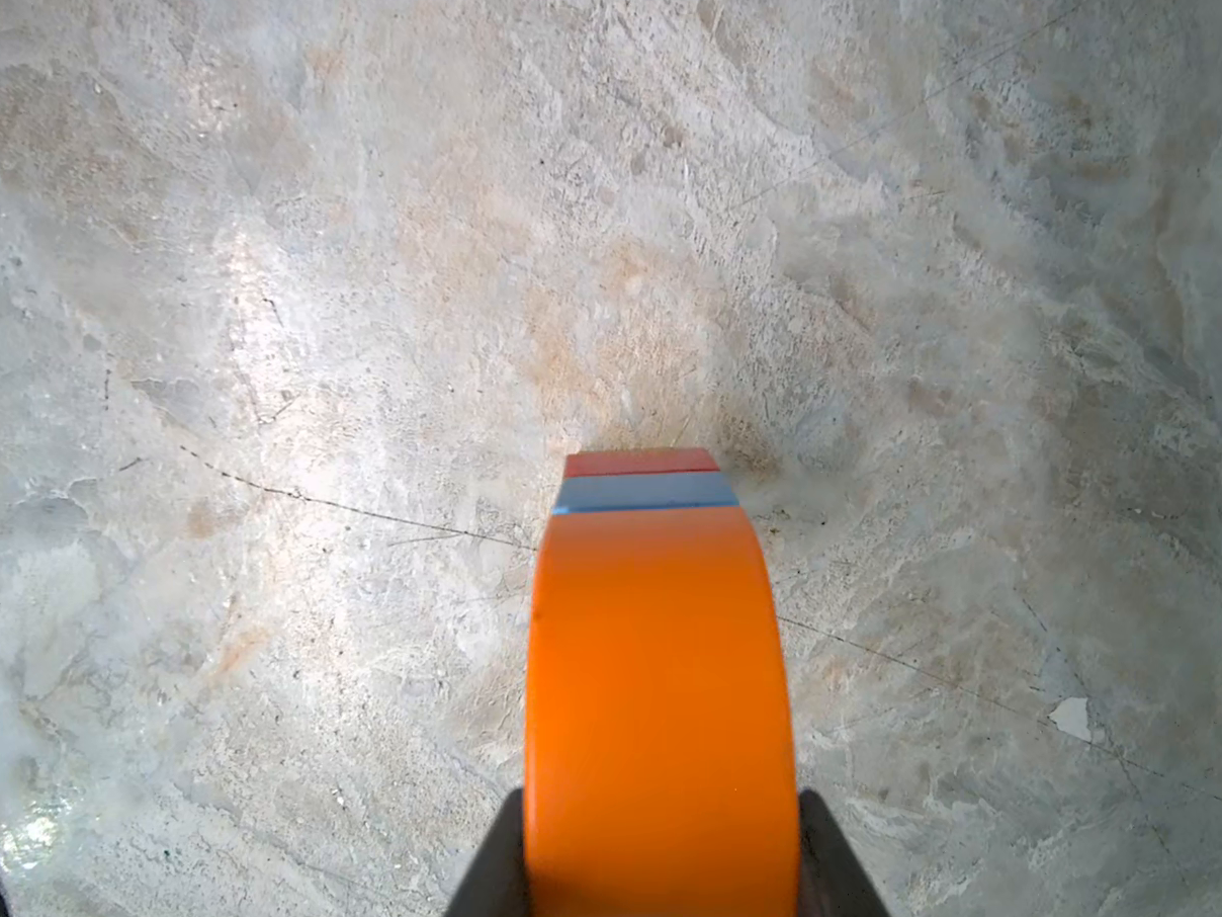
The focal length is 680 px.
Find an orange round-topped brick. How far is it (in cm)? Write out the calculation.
Location: (658, 690)
Edges: (526, 743), (789, 723)
Size in the image = √((789 − 526)² + (743 − 723)²) = 264 px
Actual size ≈ 3.1 cm
Distance from the camera = focal length × actual size ÷ size in the image = 680 × 3.1 ÷ 264 = 8.0 cm
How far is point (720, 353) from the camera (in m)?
0.228
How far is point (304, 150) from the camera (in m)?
0.204
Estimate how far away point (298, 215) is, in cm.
20.7
